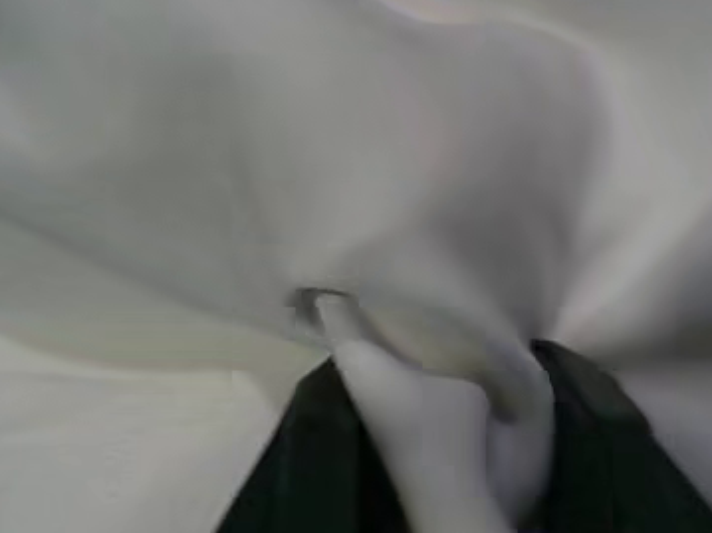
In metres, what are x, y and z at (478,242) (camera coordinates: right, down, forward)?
(0.013, -0.003, 0.085)

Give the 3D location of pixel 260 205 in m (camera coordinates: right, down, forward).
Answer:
(-0.010, -0.007, 0.087)

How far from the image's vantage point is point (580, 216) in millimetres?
96

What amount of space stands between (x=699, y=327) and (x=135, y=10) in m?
0.072

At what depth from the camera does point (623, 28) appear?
97 mm

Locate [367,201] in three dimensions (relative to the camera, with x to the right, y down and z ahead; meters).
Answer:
(0.001, -0.007, 0.080)

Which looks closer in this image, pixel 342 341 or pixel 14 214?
pixel 342 341

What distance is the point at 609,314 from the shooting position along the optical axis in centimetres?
9.4

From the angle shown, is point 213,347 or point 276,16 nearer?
point 276,16

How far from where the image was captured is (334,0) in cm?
8.8

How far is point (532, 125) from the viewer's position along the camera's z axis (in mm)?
91

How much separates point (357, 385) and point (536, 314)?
25mm

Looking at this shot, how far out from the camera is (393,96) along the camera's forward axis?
0.083 metres

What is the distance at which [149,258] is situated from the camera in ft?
0.347

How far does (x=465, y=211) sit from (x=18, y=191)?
0.194ft

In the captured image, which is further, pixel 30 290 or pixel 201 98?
pixel 30 290

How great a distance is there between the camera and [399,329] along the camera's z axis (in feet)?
0.265

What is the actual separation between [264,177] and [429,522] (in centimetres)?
3.8

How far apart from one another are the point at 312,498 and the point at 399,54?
0.046m

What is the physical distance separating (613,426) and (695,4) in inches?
1.99

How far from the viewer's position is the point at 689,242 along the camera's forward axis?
0.301 feet
